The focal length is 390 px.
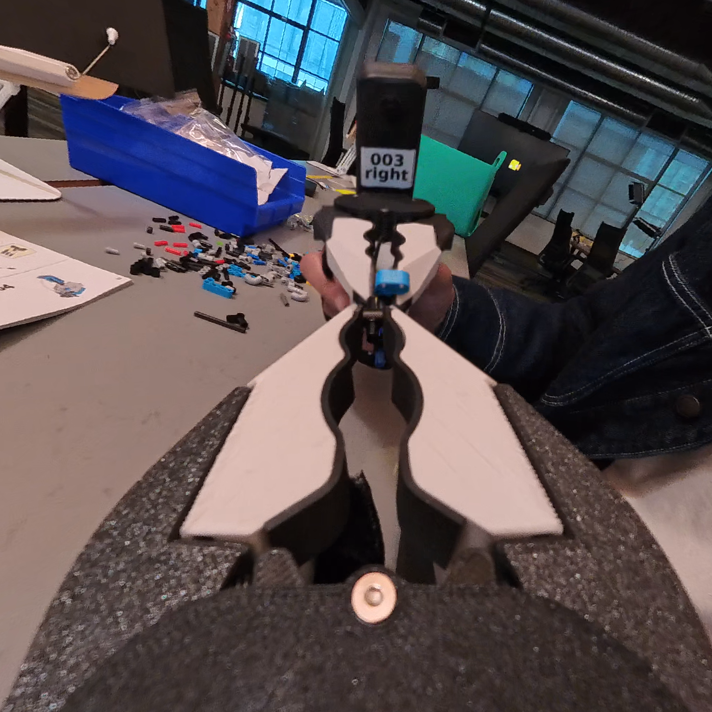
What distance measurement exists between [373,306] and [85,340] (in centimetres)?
24.0

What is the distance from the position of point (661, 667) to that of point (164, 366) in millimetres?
305

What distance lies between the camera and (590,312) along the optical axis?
1.271 ft

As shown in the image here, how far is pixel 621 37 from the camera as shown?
380.5 cm

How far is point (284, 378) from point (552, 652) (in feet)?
0.24

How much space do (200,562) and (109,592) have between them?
1.2cm

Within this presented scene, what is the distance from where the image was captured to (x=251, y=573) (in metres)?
0.06

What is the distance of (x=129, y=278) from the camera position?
0.37m

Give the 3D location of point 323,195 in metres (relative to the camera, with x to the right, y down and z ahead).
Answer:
(-0.087, -0.459, 1.109)

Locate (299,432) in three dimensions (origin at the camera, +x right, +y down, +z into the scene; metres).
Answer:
(-0.011, 0.016, 0.083)

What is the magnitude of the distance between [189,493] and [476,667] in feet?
0.17

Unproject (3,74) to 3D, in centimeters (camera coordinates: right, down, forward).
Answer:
(-31.5, -25.3, 36.3)

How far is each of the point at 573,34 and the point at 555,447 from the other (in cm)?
597.4

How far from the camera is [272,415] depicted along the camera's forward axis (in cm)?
8.7

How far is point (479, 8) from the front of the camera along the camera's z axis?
4509 mm

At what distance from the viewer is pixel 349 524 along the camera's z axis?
0.22m

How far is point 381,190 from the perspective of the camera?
0.963ft

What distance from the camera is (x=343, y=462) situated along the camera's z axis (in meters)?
0.08
